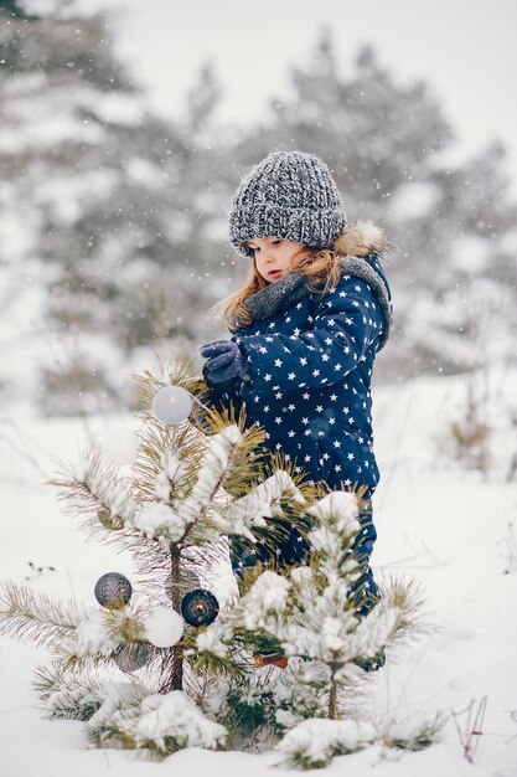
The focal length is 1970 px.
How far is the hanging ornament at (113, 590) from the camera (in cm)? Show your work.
Endpoints: (93, 590), (132, 590)
True size ≈ 6.9 cm
Apparent size = 132 - 93 = 39 px
Depth = focal length · true size / apparent size = 1970 · 6.9 / 39 = 348.5 cm
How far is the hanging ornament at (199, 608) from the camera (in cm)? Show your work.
Endpoints: (198, 588), (198, 627)
True size ≈ 6.8 cm
Apparent size = 627 - 588 = 39 px
Depth = focal length · true size / apparent size = 1970 · 6.8 / 39 = 343.5 cm
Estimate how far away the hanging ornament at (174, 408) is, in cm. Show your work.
Endpoints: (151, 406), (193, 406)
True size ≈ 7.2 cm
Apparent size = 193 - 151 = 42 px
Depth = focal length · true size / apparent size = 1970 · 7.2 / 42 = 337.7 cm
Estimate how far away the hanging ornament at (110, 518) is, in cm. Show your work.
Endpoints: (96, 512), (124, 526)
True size ≈ 5.4 cm
Apparent size = √((124 - 96)² + (526 - 512)²) = 31 px
Depth = focal length · true size / apparent size = 1970 · 5.4 / 31 = 343.2 cm
